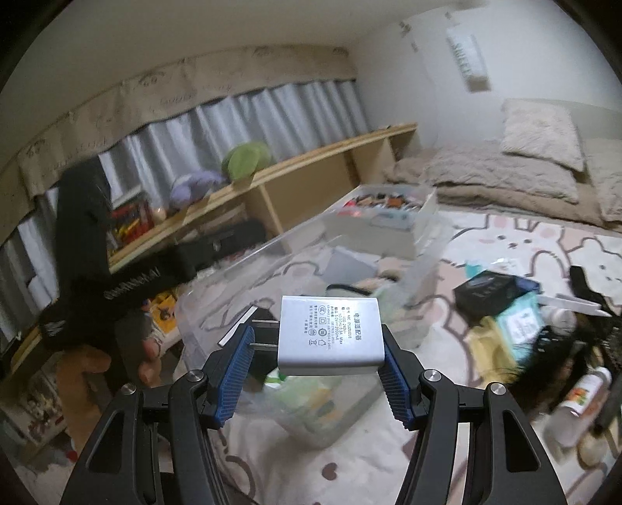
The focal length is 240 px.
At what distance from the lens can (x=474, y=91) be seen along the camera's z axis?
2.399 feet

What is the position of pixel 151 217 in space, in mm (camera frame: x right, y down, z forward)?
(-416, -130, 510)

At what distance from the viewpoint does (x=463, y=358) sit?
31.8 cm

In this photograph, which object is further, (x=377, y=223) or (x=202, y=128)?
(x=202, y=128)

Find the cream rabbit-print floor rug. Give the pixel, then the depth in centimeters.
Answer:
[517, 241], 48.2 centimeters

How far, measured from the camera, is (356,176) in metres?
1.24

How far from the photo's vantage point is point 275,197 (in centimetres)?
97.7

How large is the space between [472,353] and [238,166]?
691mm

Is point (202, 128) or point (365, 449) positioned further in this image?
point (202, 128)

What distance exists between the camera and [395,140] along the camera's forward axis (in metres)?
1.27

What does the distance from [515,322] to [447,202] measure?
63.6 cm

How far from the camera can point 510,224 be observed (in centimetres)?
55.0

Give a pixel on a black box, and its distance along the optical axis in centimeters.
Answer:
(488, 291), 33.5 centimeters

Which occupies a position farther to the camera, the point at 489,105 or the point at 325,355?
the point at 489,105

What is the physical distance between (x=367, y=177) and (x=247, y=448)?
124.7cm

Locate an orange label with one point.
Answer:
[583, 392]

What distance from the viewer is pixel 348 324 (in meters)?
0.10

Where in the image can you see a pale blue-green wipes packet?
(519, 322)

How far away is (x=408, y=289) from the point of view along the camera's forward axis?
0.22 meters

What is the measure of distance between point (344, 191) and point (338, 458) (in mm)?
1169

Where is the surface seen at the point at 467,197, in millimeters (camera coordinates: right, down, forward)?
(569, -256, 724)

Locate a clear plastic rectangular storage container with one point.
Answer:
[421, 272]
